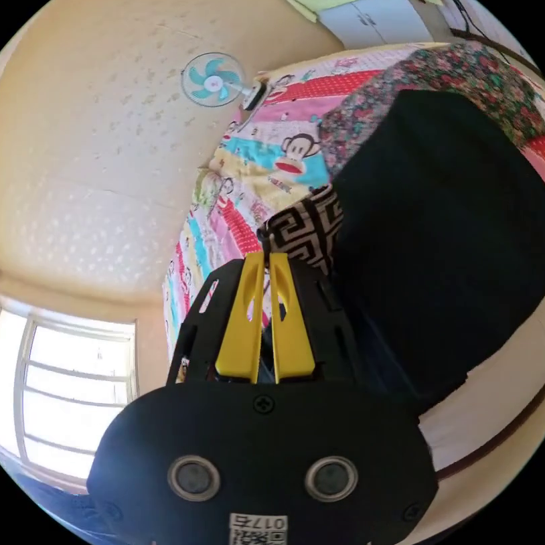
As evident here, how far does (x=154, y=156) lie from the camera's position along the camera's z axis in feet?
3.211

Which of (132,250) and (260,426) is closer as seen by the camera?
(260,426)

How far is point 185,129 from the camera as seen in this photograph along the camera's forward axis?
939mm

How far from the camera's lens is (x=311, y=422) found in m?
0.043

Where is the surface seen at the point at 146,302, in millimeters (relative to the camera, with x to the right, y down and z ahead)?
(-1500, 380, 1944)

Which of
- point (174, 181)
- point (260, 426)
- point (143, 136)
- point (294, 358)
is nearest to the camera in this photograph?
point (260, 426)

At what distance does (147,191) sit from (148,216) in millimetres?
223

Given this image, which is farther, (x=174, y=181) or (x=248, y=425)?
(x=174, y=181)

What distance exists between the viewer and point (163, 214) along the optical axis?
1319 millimetres

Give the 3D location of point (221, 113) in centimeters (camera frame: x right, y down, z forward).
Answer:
(-33.2, -105.9, 94.9)

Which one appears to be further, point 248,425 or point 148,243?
point 148,243

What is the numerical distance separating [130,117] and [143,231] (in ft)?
3.017

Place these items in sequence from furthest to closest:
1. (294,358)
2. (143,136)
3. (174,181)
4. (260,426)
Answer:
(174,181)
(143,136)
(294,358)
(260,426)

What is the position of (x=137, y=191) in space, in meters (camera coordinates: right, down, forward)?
(-1.004, -0.591, 1.093)

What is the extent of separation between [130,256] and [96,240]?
359 millimetres

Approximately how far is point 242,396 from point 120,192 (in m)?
1.615

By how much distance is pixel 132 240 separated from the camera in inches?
53.00

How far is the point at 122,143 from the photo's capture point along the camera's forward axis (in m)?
0.808

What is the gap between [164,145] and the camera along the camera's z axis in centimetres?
95.8

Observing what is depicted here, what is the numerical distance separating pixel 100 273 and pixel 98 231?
52.7cm

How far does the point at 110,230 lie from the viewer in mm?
1187

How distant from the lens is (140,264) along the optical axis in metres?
1.558

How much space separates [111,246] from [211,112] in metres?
1.387
